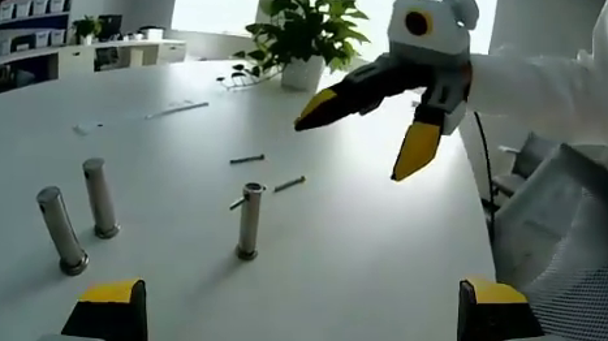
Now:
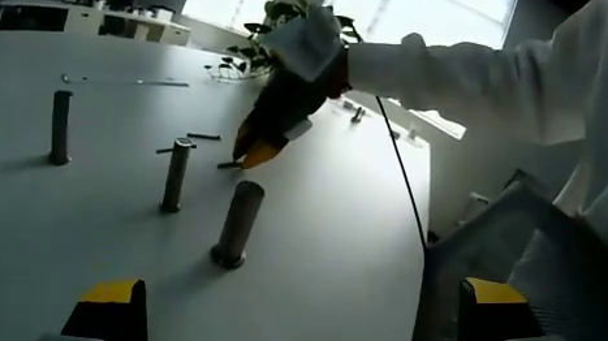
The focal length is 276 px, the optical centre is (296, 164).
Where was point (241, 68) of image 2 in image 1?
[254, 73]
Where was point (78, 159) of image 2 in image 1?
[126, 223]
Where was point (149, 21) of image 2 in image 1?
[141, 44]
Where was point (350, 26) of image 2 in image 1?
[353, 7]
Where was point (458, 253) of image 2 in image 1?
[518, 219]
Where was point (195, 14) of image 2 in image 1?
[186, 26]
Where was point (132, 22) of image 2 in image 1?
[124, 49]
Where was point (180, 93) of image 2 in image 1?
[203, 113]
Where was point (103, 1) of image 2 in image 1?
[91, 36]
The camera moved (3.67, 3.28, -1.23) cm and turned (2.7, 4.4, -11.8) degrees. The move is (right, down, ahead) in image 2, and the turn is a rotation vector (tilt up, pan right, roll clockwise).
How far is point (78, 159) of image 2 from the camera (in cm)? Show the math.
Same point in image 1: (126, 223)
Lens distortion: too large to triangulate
Depth by eye: about 20.4 cm
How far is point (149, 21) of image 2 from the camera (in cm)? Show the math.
Same point in image 1: (141, 44)
Lens distortion: too large to triangulate
Depth by eye: about 269.4 cm
